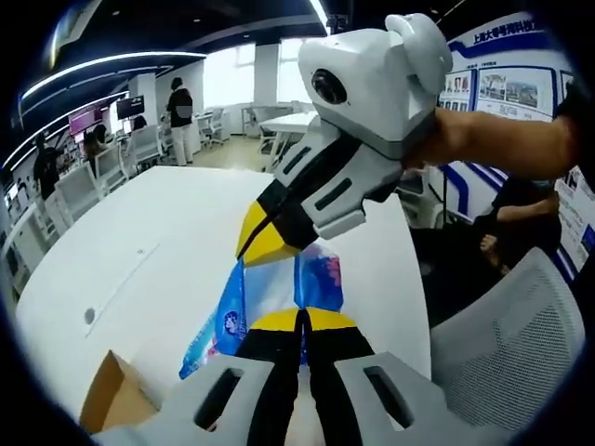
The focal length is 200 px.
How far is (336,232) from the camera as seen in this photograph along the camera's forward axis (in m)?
0.115

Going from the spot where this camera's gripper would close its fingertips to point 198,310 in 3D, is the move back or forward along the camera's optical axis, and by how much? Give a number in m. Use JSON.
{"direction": "forward", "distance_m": 0.129}

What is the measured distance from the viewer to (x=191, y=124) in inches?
119.04

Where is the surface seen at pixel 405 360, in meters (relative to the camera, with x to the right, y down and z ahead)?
(0.145, 0.199, 0.200)

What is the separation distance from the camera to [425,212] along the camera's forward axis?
2058mm

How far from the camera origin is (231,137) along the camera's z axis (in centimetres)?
455.9

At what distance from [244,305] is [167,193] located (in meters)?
0.630

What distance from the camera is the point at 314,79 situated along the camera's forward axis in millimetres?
84

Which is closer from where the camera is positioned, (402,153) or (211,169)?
(402,153)

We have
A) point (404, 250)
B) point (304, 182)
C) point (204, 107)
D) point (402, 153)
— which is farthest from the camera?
point (204, 107)

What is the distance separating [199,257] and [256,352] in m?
0.343

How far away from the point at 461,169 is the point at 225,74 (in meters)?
5.549

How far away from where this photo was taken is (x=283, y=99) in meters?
4.061

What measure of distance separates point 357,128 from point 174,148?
374.9 centimetres

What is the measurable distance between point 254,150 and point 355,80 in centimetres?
388.6

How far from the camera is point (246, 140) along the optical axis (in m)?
4.251

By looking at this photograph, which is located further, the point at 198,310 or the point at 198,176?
the point at 198,176

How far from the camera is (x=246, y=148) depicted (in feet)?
12.125

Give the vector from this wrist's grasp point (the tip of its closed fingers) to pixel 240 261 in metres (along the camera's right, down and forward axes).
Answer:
(-0.045, -0.020, 0.015)

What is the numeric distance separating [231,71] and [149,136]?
3.144 meters

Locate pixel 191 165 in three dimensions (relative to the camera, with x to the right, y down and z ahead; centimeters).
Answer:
(-197.3, -97.0, 294.3)

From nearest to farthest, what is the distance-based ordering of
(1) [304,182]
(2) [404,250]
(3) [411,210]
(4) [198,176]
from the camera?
1. (1) [304,182]
2. (2) [404,250]
3. (4) [198,176]
4. (3) [411,210]

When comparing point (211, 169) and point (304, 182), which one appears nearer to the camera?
point (304, 182)

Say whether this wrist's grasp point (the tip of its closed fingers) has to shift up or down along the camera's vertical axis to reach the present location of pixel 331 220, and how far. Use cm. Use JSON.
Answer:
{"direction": "up", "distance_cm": 5.1}

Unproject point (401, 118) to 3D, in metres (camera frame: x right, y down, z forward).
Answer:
(0.043, -0.046, 0.071)

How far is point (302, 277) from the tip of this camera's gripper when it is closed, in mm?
16

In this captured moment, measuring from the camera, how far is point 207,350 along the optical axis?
6.86 inches
